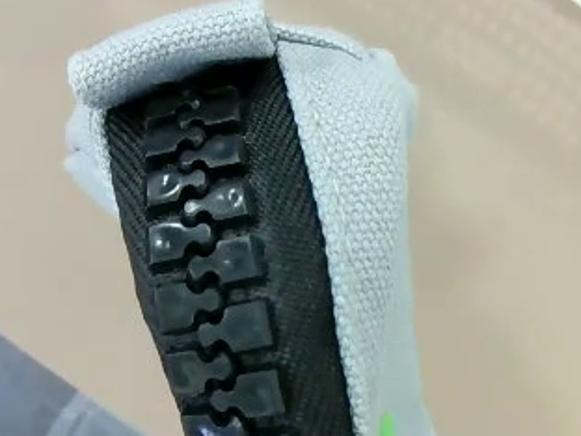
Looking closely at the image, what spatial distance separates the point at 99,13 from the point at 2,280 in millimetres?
215

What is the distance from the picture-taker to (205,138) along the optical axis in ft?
0.257

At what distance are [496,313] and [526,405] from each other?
71 millimetres

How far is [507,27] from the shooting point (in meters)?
0.418

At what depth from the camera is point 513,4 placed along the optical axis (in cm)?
41.5

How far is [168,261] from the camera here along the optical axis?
0.075 meters

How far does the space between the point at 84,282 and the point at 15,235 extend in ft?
0.219

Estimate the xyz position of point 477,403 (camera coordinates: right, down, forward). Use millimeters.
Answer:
(131, 128, 448)

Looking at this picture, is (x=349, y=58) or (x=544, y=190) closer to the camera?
(x=349, y=58)

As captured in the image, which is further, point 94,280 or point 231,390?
point 94,280

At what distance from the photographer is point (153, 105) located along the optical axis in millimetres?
81

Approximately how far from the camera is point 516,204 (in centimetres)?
43.0

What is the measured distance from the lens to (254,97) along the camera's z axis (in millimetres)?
80

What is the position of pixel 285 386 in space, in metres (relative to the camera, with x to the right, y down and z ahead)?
(-0.001, 0.019, 0.073)

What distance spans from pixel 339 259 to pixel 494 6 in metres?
0.387

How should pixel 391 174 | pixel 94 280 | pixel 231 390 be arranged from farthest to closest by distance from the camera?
pixel 94 280
pixel 391 174
pixel 231 390

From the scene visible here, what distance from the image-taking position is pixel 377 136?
9.5 cm

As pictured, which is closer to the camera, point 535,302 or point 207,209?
point 207,209

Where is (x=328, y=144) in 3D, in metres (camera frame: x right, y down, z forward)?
(0.005, -0.009, 0.086)

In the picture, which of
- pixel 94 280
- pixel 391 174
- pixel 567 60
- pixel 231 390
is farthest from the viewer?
pixel 94 280

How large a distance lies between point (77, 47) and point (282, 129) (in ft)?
1.399

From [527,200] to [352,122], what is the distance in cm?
36.8

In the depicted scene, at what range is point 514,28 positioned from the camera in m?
0.417
